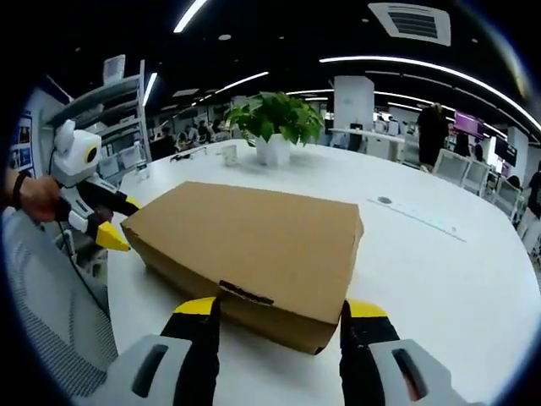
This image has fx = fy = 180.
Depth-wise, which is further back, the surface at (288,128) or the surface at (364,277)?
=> the surface at (288,128)
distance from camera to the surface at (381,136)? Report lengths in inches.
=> roughly 95.2 inches
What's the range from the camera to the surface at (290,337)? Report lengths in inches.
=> roughly 4.4 inches
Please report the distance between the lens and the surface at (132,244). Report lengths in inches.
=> roughly 7.1 inches
